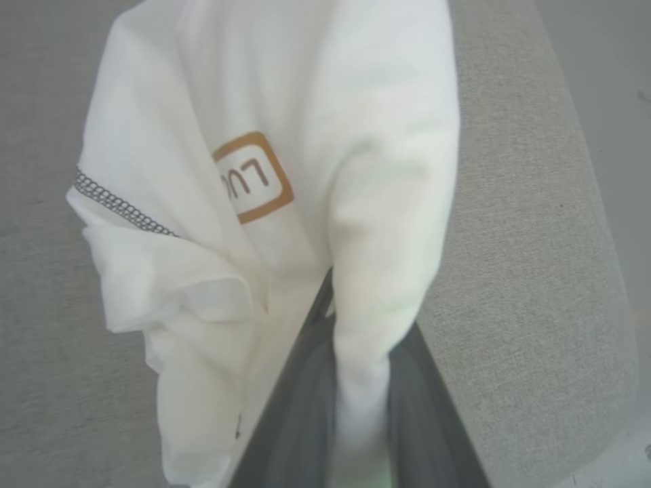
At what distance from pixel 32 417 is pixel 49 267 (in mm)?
66

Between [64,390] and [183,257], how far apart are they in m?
0.084

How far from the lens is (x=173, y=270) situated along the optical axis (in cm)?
13.9

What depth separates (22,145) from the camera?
0.534 ft

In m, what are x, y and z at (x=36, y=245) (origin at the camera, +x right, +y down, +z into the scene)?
(-0.131, 0.000, 0.156)

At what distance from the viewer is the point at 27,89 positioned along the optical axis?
0.551 ft

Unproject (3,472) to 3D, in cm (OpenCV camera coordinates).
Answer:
(-14.0, 9.9, 14.5)

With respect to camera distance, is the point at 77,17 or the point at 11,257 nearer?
the point at 11,257

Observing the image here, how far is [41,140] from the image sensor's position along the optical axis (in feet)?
0.539

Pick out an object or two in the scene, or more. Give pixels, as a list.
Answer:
- garment (198,156)

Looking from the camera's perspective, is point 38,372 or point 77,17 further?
point 77,17

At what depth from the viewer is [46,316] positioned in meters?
0.153

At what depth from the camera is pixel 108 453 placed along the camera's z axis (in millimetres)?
152

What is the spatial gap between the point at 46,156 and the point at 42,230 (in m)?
0.036

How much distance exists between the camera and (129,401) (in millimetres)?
154

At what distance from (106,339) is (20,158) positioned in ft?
0.313

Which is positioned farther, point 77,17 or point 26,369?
point 77,17

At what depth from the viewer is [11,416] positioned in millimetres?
147
